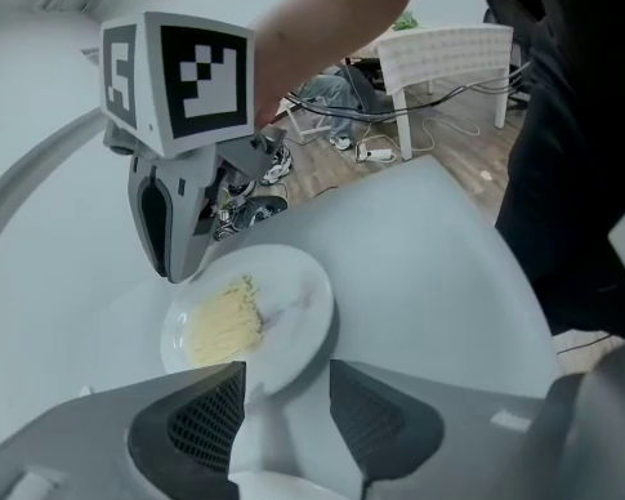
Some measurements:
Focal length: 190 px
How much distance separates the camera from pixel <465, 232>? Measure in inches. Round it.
approx. 5 in

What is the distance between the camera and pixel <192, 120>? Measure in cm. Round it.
approx. 7 cm

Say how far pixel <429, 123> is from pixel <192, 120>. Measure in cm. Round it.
approx. 199 cm

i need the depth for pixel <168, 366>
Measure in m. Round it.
approx. 0.14 m

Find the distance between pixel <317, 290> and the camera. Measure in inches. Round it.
approx. 5 in

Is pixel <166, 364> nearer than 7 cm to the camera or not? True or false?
false

